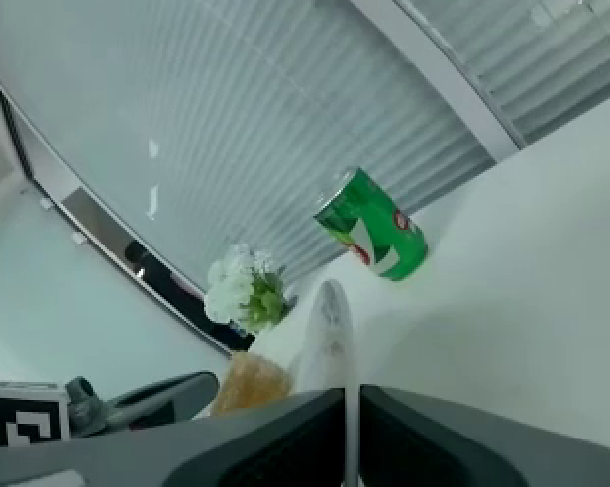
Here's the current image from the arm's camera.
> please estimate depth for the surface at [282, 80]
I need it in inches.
16.0 inches
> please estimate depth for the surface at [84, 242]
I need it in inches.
70.5 inches
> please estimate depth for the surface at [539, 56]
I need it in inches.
8.7 inches
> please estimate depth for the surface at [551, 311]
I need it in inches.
4.9 inches
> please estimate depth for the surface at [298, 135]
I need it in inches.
18.2 inches
